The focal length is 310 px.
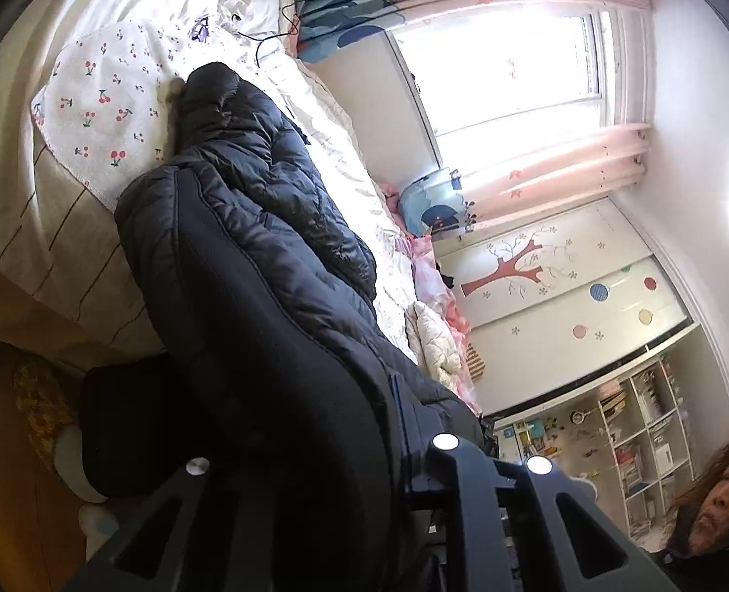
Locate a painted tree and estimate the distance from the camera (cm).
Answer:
[540, 275], 194.2 cm

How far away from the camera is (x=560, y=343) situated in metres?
1.677

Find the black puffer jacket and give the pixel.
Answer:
(249, 255)

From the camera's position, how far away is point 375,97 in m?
1.282

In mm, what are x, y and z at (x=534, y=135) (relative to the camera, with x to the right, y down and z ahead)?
(1105, -1070, 1573)

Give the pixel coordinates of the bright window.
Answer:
[506, 62]

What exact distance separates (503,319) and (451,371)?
99.8cm

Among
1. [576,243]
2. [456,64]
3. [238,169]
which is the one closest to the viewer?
[238,169]

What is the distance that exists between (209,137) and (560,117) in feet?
7.218

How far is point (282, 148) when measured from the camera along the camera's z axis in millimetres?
353

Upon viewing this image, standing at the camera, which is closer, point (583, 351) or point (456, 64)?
point (456, 64)

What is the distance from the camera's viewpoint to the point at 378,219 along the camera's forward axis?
4.424 ft

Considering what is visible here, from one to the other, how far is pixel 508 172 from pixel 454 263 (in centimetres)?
87.2

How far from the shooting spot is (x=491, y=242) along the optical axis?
2.235m

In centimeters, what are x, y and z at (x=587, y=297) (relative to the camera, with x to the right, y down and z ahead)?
(154.3, -0.7, 171.1)

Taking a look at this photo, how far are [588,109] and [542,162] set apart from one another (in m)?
0.693

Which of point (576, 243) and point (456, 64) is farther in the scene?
point (576, 243)

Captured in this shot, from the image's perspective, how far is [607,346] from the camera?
1.509m

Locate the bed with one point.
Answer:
(30,216)

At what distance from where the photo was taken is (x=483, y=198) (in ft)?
5.771

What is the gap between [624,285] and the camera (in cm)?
160.5

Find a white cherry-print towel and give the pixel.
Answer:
(104, 102)
